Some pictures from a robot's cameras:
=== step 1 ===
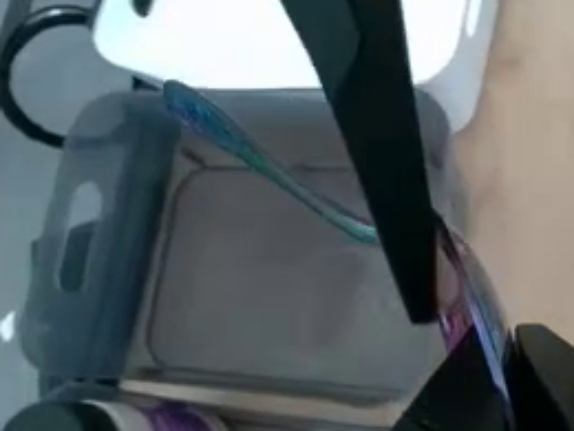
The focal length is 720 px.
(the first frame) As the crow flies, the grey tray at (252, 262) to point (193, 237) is 4.2 cm.
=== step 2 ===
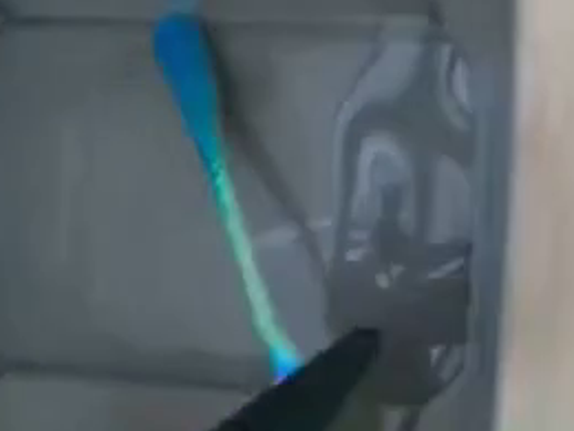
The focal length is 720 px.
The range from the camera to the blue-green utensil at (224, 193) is 24.2 cm.
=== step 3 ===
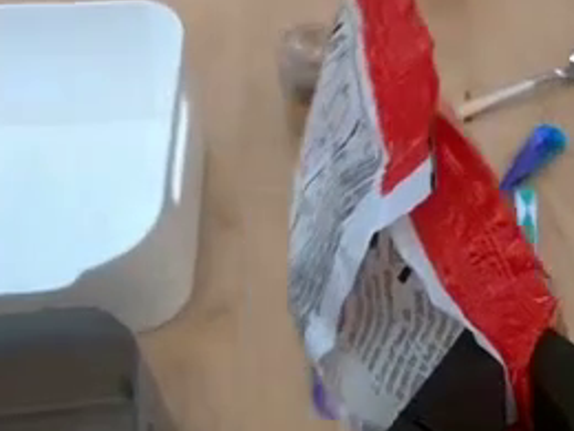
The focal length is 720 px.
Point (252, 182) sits 39.1 cm from the camera.
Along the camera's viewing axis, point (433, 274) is 10.2 cm out.
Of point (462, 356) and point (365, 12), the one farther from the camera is point (365, 12).
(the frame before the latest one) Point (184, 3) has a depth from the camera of 23.7 cm.
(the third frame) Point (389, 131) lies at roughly 11.4 cm from the camera.
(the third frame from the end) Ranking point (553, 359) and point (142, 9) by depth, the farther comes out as point (142, 9).
